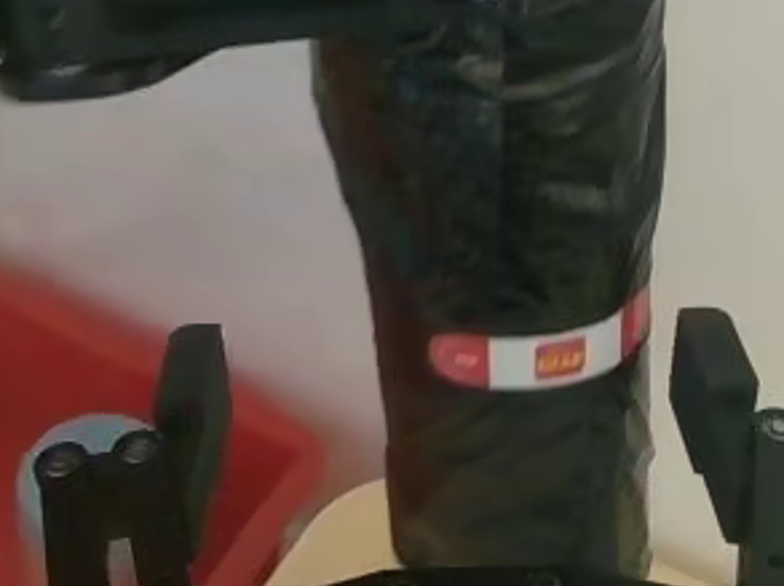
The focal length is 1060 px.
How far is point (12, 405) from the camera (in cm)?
43.1
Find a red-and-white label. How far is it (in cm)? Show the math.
Pixel: (507, 365)
Opposite edges: (438, 374), (647, 328)
Size in the image = √((647 − 438)² + (374 − 328)²) = 214 px
Physical size ≈ 3.3 cm
Depth = focal length × physical size / size in the image = 1060 × 3.3 / 214 = 16.3 cm
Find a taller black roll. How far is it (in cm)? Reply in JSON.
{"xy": [496, 145], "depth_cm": 13.0}
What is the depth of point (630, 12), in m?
0.124
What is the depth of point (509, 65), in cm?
12.3
